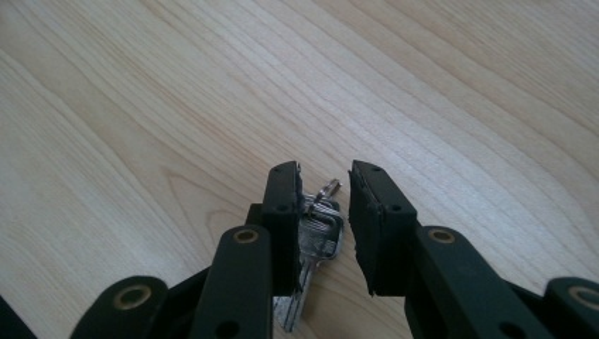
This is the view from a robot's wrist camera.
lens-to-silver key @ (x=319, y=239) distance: 11.1 centimetres
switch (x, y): not found
